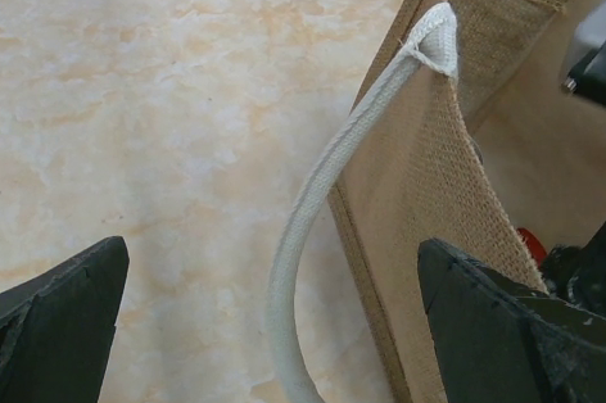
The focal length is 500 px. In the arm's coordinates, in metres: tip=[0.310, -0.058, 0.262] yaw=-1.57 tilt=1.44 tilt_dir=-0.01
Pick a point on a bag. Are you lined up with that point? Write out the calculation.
Bag: pixel (561, 161)
Spot straight below the gripper: (253, 398)
Gap right in the image: about 0.217 m
Gap up in the image: about 0.145 m
Image right, in the arm's axes = (cos(yaw), sin(yaw)) = (cos(-1.57), sin(-1.57)) = (0.001, -1.000)
Image up, in the arm's axes = (-sin(yaw), cos(yaw)) = (1.000, 0.001)
Move = gap right * image right + gap up * image up = 0.217 * (0.001, -1.000) + 0.145 * (1.000, 0.001) = (0.145, -0.217) m
New position = tip + move = (0.310, -0.058) + (0.145, -0.217) = (0.455, -0.275) m
Distance to move = sqrt(0.145^2 + (-0.217)^2) = 0.261 m
Lined up (within 0.02 m)? 0.261 >= 0.02, so no
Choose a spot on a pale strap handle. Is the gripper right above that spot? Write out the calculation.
Pale strap handle: pixel (430, 45)
Spot straight below the gripper: (253, 398)
Gap right in the image: about 0.058 m
Gap up in the image: about 0.079 m
Image right, in the arm's axes = (cos(yaw), sin(yaw)) = (cos(-1.57), sin(-1.57)) = (0.001, -1.000)
Image up, in the arm's axes = (-sin(yaw), cos(yaw)) = (1.000, 0.001)
Move = gap right * image right + gap up * image up = 0.058 * (0.001, -1.000) + 0.079 * (1.000, 0.001) = (0.079, -0.058) m
New position = tip + move = (0.310, -0.058) + (0.079, -0.058) = (0.389, -0.116) m
Distance to move = sqrt(0.079^2 + (-0.058)^2) = 0.098 m
Lined up (within 0.02 m)? 0.098 >= 0.02, so no
